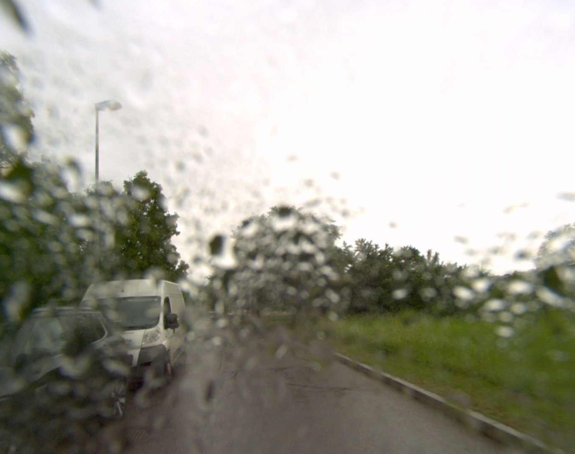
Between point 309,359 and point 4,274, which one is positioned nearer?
point 4,274

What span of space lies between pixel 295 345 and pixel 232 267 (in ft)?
76.9

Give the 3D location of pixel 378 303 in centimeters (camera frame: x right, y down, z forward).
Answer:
(654, 543, 2697)

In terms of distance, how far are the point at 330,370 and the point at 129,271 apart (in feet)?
33.2

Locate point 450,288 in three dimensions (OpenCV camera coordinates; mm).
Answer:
(11071, 4122, 25724)

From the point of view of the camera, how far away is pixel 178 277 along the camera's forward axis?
29.2 meters

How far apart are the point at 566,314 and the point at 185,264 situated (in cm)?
2688

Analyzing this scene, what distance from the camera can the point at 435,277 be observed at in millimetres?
26632

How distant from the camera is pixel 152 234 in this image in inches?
578

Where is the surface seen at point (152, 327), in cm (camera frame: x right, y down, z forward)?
(-298, 218, 820)

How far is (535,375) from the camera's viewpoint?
19.6 ft

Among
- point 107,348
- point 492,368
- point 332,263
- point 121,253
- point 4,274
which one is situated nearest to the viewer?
point 107,348

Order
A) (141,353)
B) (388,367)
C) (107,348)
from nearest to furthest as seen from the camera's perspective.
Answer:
(107,348), (141,353), (388,367)

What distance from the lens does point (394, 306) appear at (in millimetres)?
26106

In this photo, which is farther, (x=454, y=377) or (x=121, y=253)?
(x=121, y=253)

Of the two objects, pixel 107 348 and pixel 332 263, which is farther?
pixel 332 263

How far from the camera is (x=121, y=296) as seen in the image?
28.3 ft

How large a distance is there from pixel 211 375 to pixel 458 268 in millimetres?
22339

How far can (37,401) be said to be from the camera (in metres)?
3.27

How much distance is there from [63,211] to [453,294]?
2606 cm

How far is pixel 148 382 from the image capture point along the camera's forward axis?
7.07 metres

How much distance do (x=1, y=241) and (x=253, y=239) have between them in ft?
66.0

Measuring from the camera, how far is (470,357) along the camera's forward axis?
7440 mm
